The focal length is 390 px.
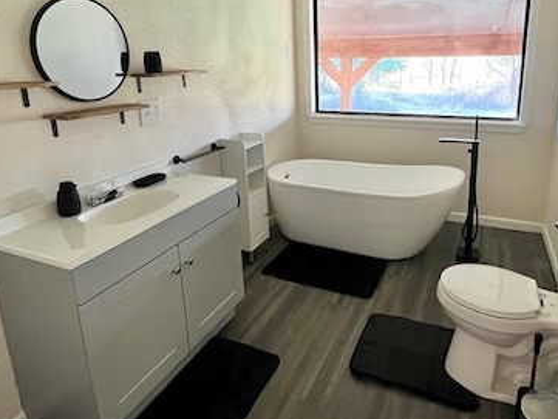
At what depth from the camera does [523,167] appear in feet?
10.0

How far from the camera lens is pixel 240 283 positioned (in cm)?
237

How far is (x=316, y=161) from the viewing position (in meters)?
3.62

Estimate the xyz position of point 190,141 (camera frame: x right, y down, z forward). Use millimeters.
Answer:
(-559, -466, 2555)

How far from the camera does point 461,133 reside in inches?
125

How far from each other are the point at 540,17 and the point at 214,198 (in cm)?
277

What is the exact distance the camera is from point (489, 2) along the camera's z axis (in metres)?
2.81

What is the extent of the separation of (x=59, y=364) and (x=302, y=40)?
3060 millimetres

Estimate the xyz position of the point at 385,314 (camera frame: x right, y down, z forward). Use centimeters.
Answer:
(66, 60, 241)

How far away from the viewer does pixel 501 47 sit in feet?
9.52

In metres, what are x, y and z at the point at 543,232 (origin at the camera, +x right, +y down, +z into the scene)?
(2.21, 0.18, 3.10)

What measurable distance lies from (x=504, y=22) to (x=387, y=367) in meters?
2.76

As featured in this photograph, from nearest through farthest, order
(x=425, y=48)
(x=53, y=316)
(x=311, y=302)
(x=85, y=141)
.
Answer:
(x=53, y=316), (x=85, y=141), (x=311, y=302), (x=425, y=48)

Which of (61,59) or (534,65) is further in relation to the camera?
(534,65)

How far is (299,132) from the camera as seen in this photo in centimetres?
390

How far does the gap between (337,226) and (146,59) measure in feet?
5.70

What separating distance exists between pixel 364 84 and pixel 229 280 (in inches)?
90.3

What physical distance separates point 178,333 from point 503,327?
56.5 inches

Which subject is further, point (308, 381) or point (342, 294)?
point (342, 294)

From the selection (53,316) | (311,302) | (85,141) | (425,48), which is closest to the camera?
(53,316)

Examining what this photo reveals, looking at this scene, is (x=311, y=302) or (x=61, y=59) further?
(x=311, y=302)

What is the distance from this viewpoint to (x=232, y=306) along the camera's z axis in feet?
7.75

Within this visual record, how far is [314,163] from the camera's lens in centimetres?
362
